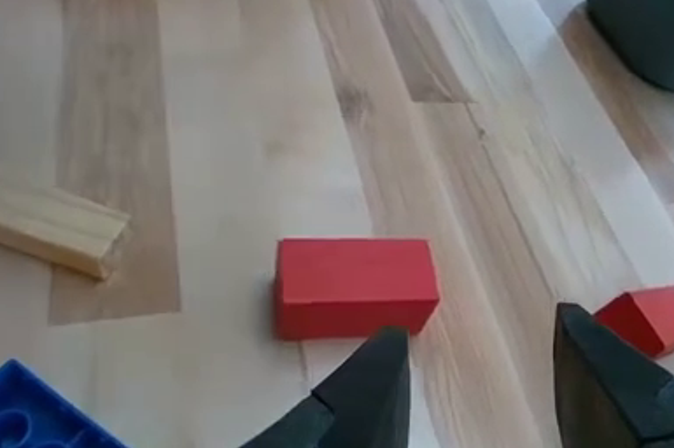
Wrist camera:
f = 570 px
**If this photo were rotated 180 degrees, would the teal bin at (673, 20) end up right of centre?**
No.

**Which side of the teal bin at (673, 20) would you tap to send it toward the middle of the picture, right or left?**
Right.

